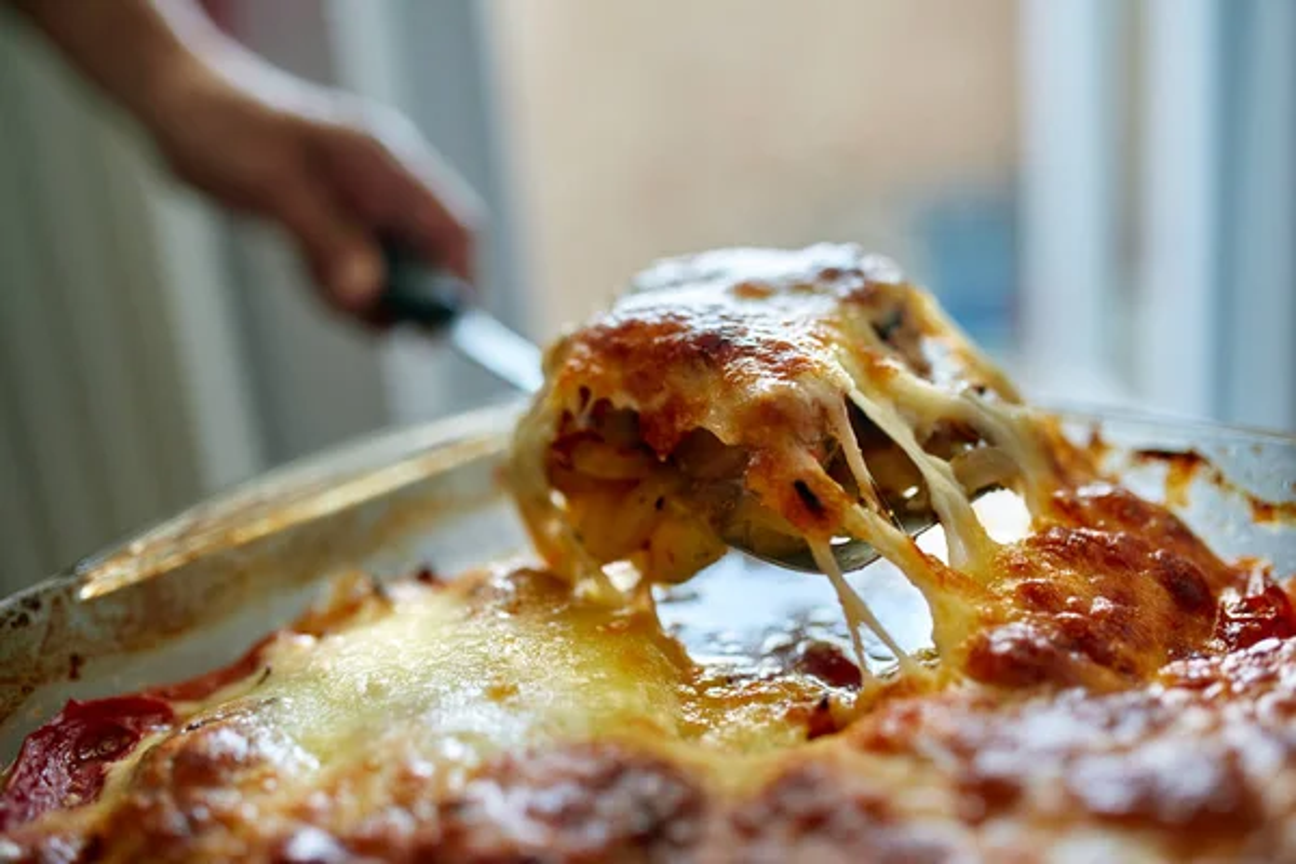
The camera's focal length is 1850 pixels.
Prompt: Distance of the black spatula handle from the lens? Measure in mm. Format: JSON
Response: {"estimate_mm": 526}

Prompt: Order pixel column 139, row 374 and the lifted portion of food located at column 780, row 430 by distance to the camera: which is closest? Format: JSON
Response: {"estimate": "lifted portion of food located at column 780, row 430"}

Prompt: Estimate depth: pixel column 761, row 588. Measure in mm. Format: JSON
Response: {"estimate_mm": 408}

